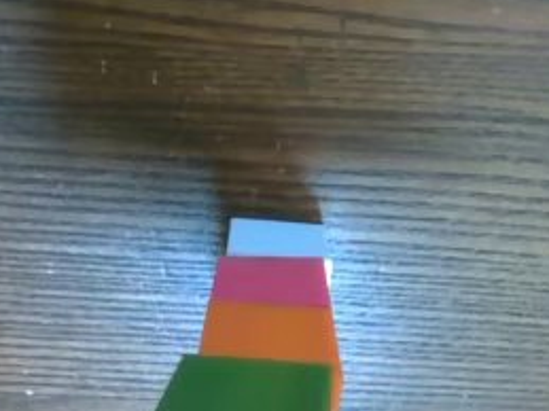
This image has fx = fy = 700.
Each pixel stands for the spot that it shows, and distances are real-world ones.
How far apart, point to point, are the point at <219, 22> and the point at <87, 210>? Approximately 2.4 in
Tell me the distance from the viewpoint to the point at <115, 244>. Approximately 7.6 in
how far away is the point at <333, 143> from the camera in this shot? Approximately 7.3 in
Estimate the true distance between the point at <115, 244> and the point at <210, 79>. Approximately 2.1 in
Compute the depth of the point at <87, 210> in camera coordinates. Approximately 7.5 in
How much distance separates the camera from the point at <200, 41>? Approximately 7.0 in
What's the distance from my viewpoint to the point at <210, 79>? Approximately 7.1 in
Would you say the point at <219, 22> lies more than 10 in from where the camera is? No
